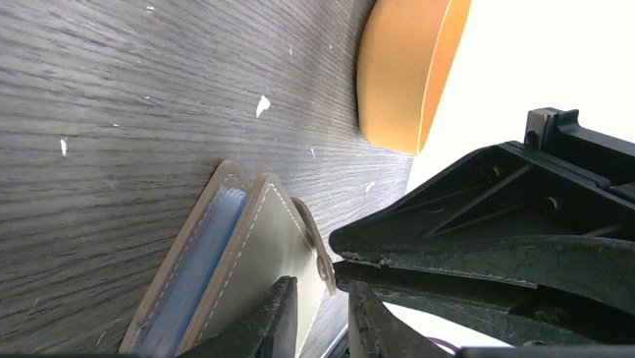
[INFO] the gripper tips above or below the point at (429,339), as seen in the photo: above
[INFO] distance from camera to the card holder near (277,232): 137 mm
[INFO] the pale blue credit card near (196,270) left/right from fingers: left: 35 mm
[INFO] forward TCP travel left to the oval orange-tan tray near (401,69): 133 mm
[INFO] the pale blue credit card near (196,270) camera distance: 123 mm
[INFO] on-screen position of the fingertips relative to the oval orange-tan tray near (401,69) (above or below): below
